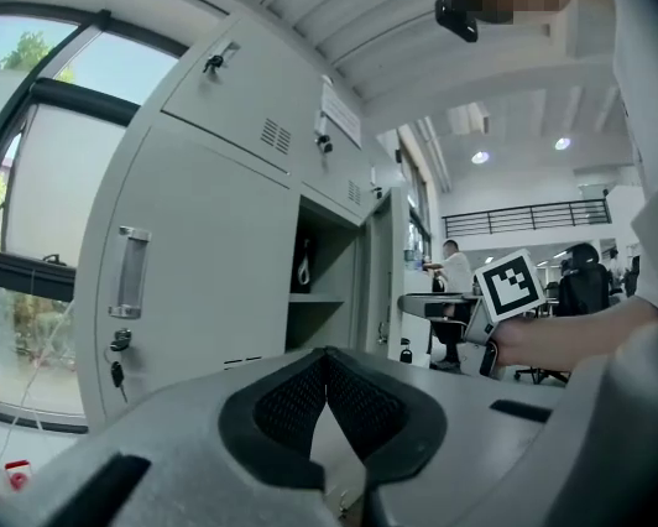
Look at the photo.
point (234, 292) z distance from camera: 26.3 cm
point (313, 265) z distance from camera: 64.8 cm
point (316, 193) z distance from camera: 41.2 cm
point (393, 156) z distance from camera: 227.6 cm
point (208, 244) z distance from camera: 23.3 cm
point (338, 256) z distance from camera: 60.0 cm
